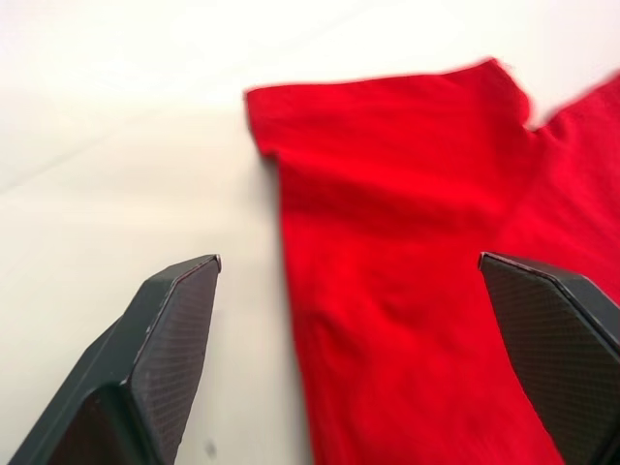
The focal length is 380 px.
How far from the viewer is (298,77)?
0.610 ft

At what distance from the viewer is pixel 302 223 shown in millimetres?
141

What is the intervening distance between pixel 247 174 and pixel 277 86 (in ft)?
0.179

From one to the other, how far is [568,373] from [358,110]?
0.461ft

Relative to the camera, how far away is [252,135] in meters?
0.166

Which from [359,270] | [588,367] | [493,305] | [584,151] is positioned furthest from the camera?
[584,151]

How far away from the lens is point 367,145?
0.171 m

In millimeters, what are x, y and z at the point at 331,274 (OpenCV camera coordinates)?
(7, 14, 127)

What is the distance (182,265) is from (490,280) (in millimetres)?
75

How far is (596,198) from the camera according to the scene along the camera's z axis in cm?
16.9

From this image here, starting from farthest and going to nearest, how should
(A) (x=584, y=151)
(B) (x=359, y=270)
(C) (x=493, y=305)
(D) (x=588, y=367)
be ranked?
(A) (x=584, y=151) > (B) (x=359, y=270) > (C) (x=493, y=305) > (D) (x=588, y=367)

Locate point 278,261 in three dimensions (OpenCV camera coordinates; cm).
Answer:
(-1.1, 1.0, 12.9)

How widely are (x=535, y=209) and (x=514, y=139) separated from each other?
3.9cm

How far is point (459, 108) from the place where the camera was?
0.619ft

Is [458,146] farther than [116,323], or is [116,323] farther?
[458,146]

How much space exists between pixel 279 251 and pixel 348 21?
0.152 meters

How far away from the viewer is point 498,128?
18.4 centimetres

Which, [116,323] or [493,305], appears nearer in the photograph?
[116,323]

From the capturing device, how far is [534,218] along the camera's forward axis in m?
0.160

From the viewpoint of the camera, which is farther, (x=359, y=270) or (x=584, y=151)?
(x=584, y=151)

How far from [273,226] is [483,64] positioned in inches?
5.76

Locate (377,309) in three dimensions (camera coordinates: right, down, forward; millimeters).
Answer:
(21, 25, 121)

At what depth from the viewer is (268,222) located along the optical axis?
13.9 cm
